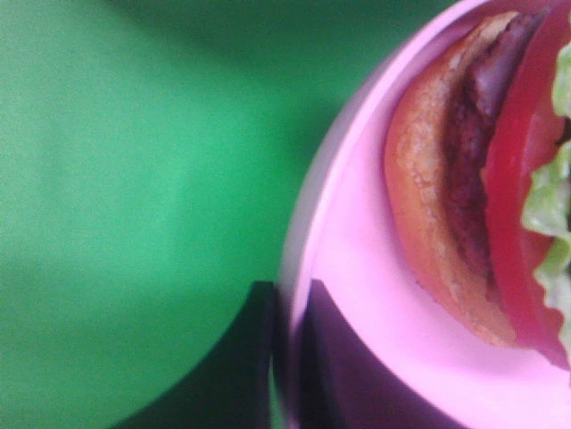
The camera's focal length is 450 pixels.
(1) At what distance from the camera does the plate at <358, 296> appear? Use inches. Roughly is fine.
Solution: 5 inches
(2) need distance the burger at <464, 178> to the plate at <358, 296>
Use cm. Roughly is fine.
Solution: 5 centimetres
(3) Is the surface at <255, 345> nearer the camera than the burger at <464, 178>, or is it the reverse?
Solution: The surface at <255, 345>
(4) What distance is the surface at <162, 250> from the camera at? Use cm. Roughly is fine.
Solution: 19 centimetres
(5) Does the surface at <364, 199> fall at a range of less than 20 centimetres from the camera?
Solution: Yes
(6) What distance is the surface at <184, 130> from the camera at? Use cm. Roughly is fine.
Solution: 19 centimetres
